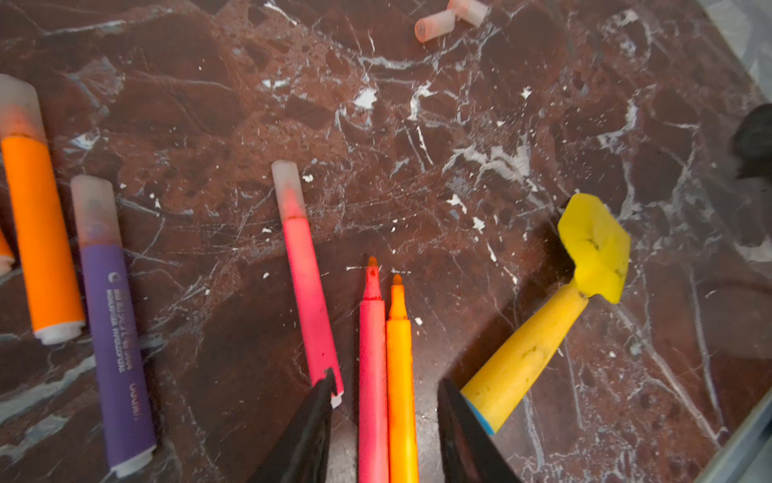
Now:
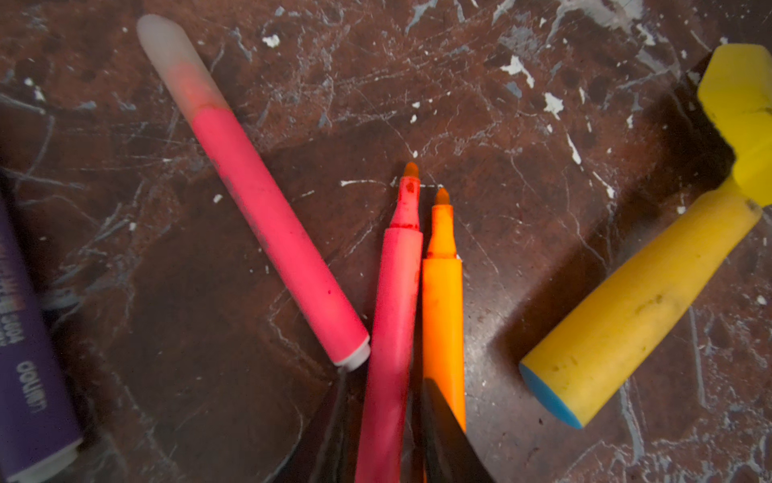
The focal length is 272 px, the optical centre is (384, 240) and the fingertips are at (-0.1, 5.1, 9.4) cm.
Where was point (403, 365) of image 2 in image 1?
[380, 392]
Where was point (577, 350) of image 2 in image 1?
[489, 381]
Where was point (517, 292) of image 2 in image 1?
[457, 344]
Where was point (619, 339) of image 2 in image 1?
[512, 373]
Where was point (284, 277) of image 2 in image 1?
[306, 330]
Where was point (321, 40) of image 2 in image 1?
[338, 179]
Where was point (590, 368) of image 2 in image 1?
[497, 392]
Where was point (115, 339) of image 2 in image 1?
[186, 371]
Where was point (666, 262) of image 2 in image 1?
[539, 327]
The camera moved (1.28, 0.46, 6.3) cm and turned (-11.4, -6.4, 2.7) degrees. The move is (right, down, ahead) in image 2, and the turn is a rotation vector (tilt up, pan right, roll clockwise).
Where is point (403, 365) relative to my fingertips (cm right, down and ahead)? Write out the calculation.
In image 1: (380, 392)
Lens distortion: small, but non-square pixels can throw off triangulation
Depth ≈ 9.7 cm
Right of the camera ≈ 0.7 cm
Down from the camera ≈ 4.2 cm
From the fingertips = (right, down, depth) − fingertips = (0.7, 4.2, 9.7) − (-0.1, 5.1, 9.4) = (0.8, -0.9, 0.3) cm
Between the fingers? maybe
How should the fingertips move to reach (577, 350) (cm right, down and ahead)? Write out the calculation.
In image 1: (489, 381)
Lens distortion: small
Corrected for the turn = (489, 381) rotated by (11.4, 6.4, -2.7) degrees = (521, 318)
Disparity in x = 521 − 577 = -56 px
Pixels from centre = 521 − 384 = 137 px
Depth = (focal length × move right − pixels from centre × move ahead) / disparity = (272 × 1.28 − 137 × 6.3) / (-56) = (348.16 − 863.1) / (-56) = -514.94 / (-56) = 9.2 cm
Right of the camera ≈ 6.5 cm
Down from the camera ≈ 3.5 cm
From the fingertips = (right, down, depth) − fingertips = (6.5, 3.5, 9.2) − (-0.1, 5.1, 9.4) = (6.6, -1.6, -0.2) cm
Between the fingers? no
